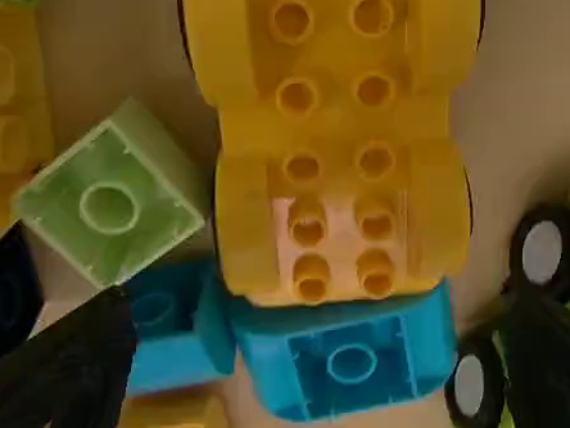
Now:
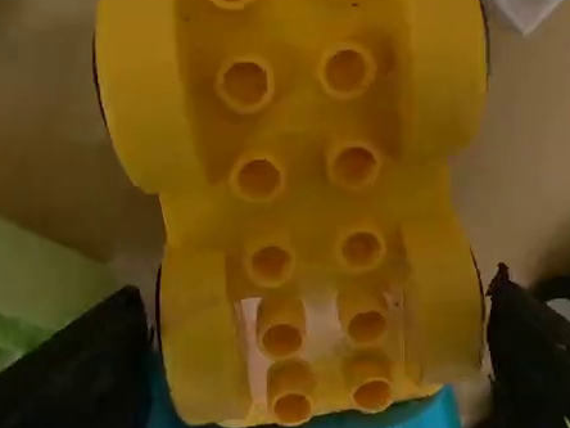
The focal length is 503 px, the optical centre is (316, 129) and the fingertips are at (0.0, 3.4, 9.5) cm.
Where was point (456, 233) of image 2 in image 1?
[453, 155]
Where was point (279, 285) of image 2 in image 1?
[308, 188]
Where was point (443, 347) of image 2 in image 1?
[437, 251]
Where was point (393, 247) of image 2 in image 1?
[402, 163]
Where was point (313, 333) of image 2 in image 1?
[333, 230]
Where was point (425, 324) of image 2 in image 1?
[423, 230]
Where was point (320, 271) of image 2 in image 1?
[342, 179]
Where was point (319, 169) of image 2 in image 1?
[345, 93]
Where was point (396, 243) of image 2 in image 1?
[404, 160]
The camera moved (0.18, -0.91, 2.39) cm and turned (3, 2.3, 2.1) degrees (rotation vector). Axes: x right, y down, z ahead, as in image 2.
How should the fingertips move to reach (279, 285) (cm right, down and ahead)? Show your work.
Match in image 1: (308, 188)
Lens distortion: small
Corrected for the turn = (308, 188) rotated by (-3, -2.3, -2.1) degrees = (290, 216)
Disparity in y = 216 - 285 = -69 px
Pixels from centre = 216 - 129 = 87 px
Depth = (focal length · move down - pixels from centre · move ahead) / disparity = (503 · (-0.91) - 87 · 2.39) / (-69) = (-457.73 - 207.93) / (-69) = -665.66 / (-69) = 9.6 cm
Right of the camera = (x - centre x) · depth / focal length = (279 - 316) · 9.6 / 503 = -0.7 cm
Down from the camera = (y - centre y) · depth / focal length = (285 - 129) · 9.6 / 503 = 3.0 cm
From the fingertips = (right, down, depth) - fingertips = (-0.7, 3.0, 9.6) - (0.0, 3.4, 9.5) = (-0.7, -0.4, 0.1) cm
Between the fingers? yes
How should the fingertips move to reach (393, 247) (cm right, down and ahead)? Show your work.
Match in image 1: (402, 163)
Lens distortion: small
Corrected for the turn = (402, 163) rotated by (-3, -2.3, -2.1) degrees = (383, 186)
Disparity in y = 186 - 247 = -61 px
Pixels from centre = 186 - 129 = 57 px
Depth = (focal length · move down - pixels from centre · move ahead) / disparity = (503 · (-0.91) - 57 · 2.39) / (-61) = (-457.73 - 136.23) / (-61) = -593.96 / (-61) = 9.7 cm
Right of the camera = (x - centre x) · depth / focal length = (393 - 316) · 9.7 / 503 = 1.5 cm
Down from the camera = (y - centre y) · depth / focal length = (247 - 129) · 9.7 / 503 = 2.3 cm
From the fingertips = (right, down, depth) - fingertips = (1.5, 2.3, 9.7) - (0.0, 3.4, 9.5) = (1.5, -1.1, 0.2) cm
Between the fingers? maybe
